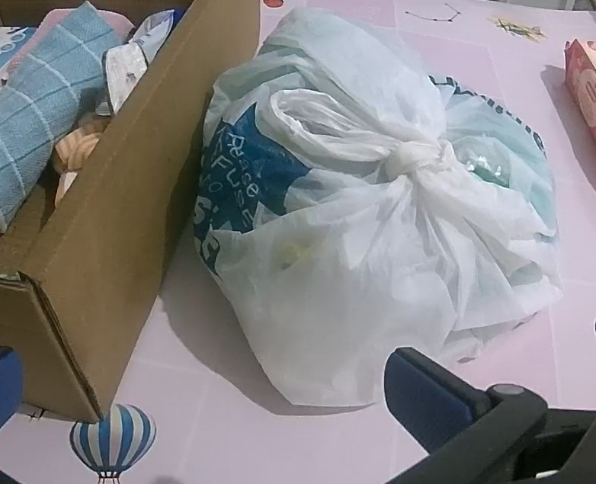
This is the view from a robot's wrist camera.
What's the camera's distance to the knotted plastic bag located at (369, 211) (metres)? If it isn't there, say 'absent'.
Roughly 0.264 meters
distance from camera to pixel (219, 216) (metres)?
Roughly 0.292 meters
